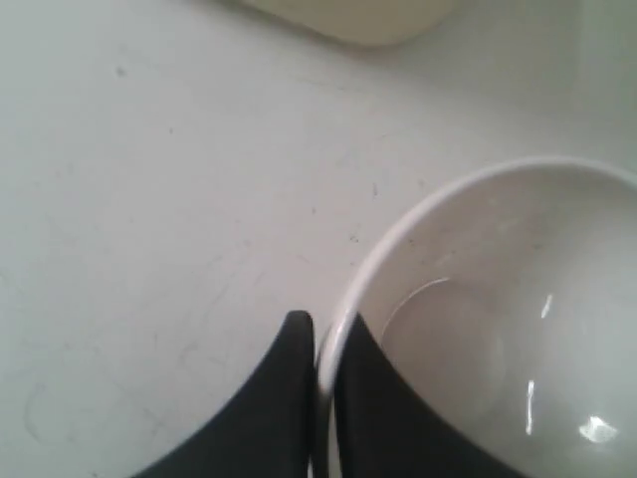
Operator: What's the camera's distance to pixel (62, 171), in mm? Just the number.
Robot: 136
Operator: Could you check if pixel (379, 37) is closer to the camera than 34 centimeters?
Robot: Yes
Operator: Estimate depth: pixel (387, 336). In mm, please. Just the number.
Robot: 159
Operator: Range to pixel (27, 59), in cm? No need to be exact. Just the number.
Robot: 14
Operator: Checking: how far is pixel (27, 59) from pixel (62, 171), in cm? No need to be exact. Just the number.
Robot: 3
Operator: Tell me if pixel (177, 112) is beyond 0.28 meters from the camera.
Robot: No
